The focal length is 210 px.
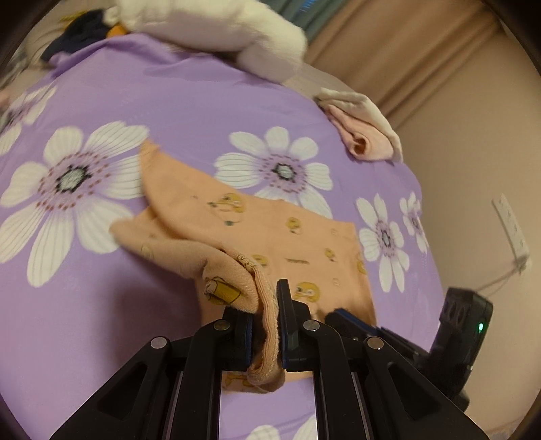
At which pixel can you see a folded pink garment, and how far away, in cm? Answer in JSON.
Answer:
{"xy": [365, 135], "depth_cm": 45.5}

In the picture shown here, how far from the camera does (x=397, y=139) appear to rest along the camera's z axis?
51.8 centimetres

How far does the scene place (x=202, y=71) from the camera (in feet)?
1.065

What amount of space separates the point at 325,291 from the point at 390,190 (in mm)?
490

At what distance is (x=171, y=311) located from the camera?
0.167 m

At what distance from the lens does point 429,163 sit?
99.6 centimetres

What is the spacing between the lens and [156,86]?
28.8 centimetres

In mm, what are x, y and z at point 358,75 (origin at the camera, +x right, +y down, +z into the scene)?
(556, -980, 942)

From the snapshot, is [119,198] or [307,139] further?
[307,139]

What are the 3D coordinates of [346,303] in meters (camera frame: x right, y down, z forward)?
(0.105, 0.097, 0.261)

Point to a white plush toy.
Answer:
(216, 30)

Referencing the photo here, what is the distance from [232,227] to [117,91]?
1.128 feet

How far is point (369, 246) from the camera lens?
0.389m

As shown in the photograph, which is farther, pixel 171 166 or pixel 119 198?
pixel 171 166

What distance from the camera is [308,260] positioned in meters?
0.272

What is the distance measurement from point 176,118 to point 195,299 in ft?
0.966

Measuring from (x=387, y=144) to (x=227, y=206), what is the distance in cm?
52.9

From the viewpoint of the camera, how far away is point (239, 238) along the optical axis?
9.38 inches

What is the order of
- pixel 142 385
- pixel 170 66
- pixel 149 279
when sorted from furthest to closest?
pixel 170 66 → pixel 149 279 → pixel 142 385
